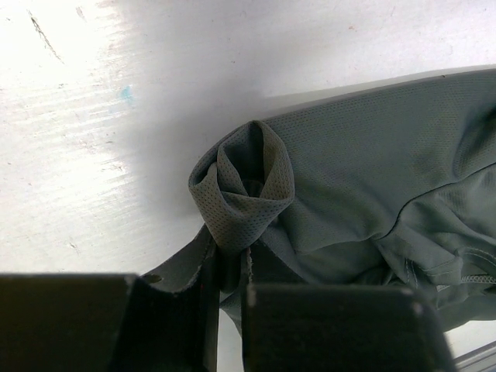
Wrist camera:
- the fabric at (x=367, y=187) lateral displacement from the fingertips: right by 75 mm
- fingers to the fabric at (x=367, y=187) forward along the gripper's axis: 31 mm
